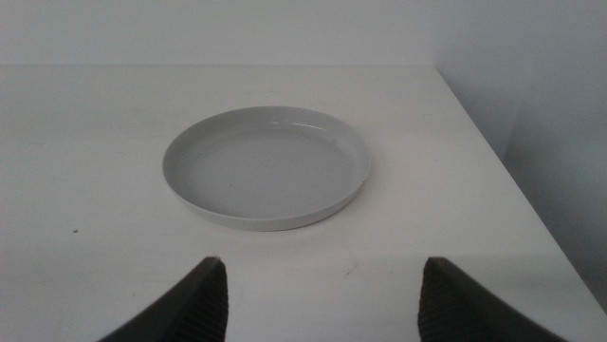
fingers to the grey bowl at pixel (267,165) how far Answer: 296 millimetres.
